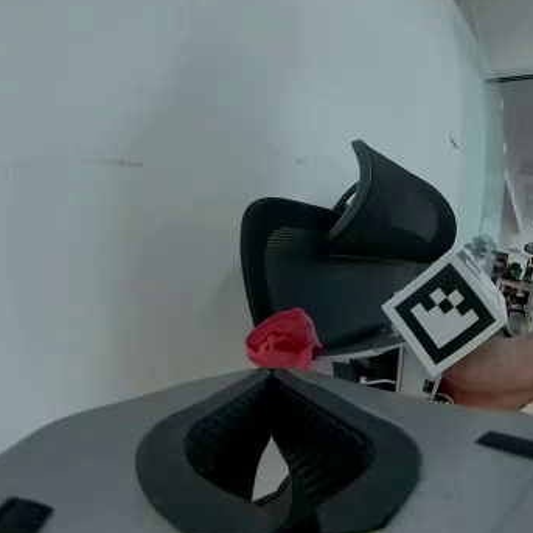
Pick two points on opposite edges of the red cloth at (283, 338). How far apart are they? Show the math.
Real size: about 7.5 cm
Opposite edges: (246, 338), (317, 338)
Apparent size = 317 - 246 = 71 px
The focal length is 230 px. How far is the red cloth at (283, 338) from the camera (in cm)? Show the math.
Distance from the camera = focal length * real size / apparent size = 230 * 7.5 / 71 = 24.3 cm
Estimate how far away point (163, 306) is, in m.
0.309
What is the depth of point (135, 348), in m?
0.294
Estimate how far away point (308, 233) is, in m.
0.340
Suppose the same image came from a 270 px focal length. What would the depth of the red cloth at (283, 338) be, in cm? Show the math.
Distance from the camera = focal length * real size / apparent size = 270 * 7.5 / 71 = 28.5 cm
